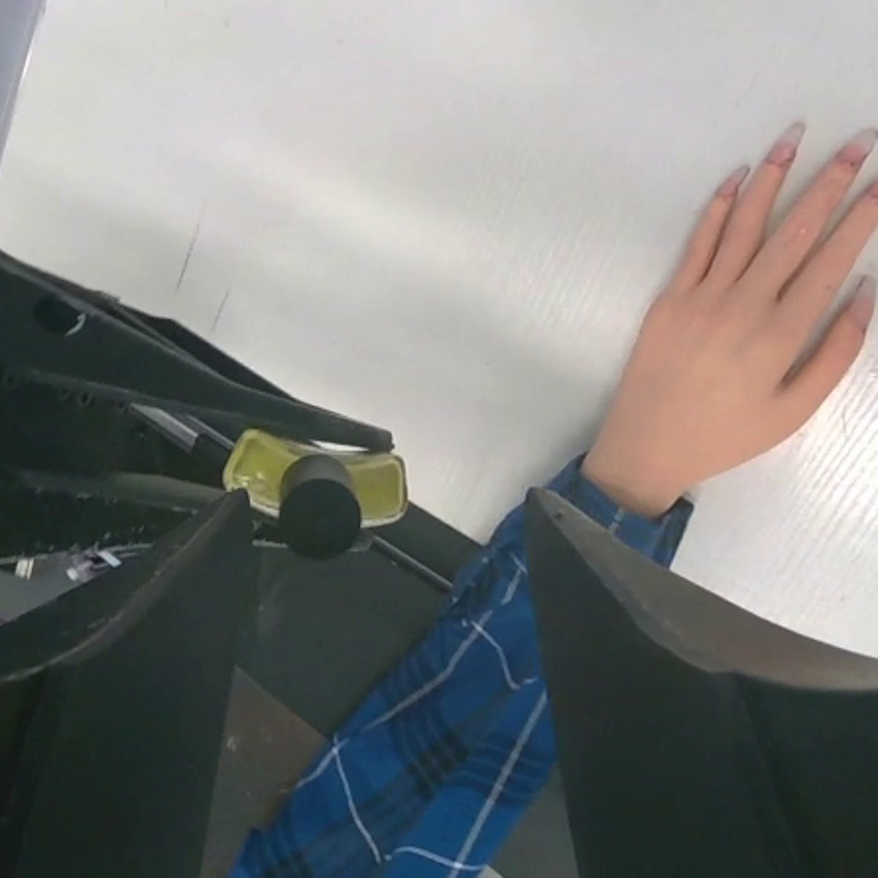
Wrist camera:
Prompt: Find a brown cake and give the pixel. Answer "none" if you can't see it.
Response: none

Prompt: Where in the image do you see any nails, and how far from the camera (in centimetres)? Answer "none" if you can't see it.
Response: (x=788, y=138), 36.0 cm

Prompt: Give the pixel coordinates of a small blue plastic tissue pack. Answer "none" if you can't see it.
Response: none

